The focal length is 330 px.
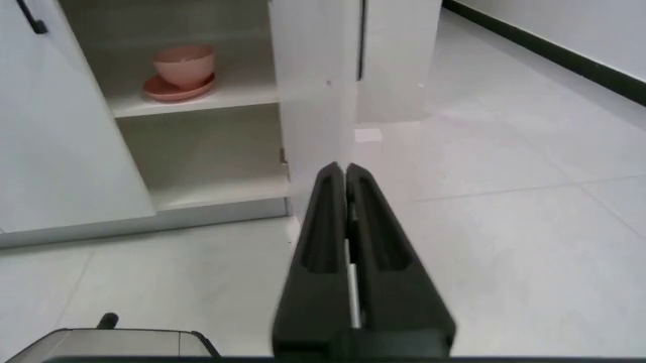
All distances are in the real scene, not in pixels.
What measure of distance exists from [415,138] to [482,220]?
419 millimetres

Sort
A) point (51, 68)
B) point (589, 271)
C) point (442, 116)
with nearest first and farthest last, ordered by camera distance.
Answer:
point (51, 68) < point (589, 271) < point (442, 116)

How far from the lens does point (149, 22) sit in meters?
1.03

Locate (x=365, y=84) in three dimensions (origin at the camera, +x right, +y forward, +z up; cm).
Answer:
(16.9, 131.7, 40.5)

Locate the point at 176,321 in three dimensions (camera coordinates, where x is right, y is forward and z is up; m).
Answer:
(-0.342, 0.749, -0.316)

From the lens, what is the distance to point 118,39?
1.04m

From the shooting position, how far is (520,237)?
90.9cm

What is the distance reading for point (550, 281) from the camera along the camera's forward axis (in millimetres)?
810

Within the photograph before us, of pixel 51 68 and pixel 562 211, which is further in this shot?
pixel 562 211

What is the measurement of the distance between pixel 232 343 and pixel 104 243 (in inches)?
19.87

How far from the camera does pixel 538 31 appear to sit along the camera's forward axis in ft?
5.86

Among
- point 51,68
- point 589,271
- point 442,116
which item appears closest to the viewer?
point 51,68

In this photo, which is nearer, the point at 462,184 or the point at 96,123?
the point at 96,123

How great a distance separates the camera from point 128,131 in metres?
1.08

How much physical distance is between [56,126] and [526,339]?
43.37 inches

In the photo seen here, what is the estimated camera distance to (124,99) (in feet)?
2.39

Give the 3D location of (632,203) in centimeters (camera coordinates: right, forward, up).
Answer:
(94.2, 99.2, -5.6)

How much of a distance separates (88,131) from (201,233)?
0.39 m

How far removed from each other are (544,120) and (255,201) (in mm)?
1201

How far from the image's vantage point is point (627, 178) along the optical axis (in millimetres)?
1071

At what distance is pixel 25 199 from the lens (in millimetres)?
765

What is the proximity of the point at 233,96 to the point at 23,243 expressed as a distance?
0.77 metres
